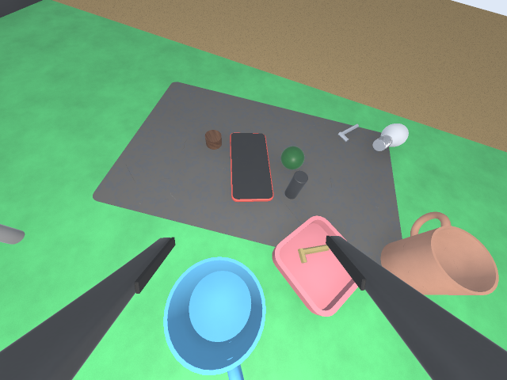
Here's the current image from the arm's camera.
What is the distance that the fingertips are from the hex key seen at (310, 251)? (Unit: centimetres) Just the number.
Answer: 21.1
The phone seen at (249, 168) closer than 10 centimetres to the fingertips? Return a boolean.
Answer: False
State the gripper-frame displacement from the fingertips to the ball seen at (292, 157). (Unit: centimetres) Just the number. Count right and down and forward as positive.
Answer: [+7.3, -2.8, +24.0]
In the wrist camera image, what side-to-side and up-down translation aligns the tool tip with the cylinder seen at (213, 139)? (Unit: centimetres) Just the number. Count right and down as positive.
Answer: [-6.8, -5.9]
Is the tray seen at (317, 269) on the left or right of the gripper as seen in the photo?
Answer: right
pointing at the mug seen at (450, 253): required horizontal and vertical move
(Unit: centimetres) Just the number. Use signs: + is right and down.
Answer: [+28.1, +9.8]
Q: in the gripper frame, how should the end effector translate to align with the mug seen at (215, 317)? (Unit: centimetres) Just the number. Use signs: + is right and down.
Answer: [-4.6, +16.1]
